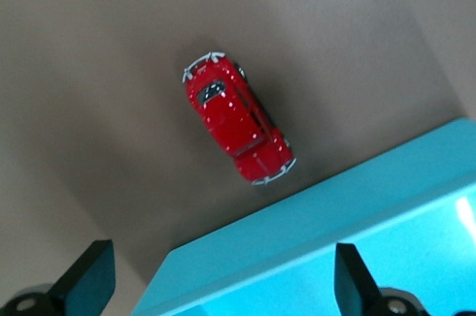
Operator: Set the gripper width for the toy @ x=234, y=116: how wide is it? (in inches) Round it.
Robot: ~2 in
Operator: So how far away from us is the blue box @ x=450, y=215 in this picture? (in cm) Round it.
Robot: ~33 cm
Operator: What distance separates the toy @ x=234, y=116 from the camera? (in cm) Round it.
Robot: ~28 cm
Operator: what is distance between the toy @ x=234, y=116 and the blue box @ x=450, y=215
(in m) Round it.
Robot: ~0.21 m
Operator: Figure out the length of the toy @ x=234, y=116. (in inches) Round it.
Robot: ~5 in
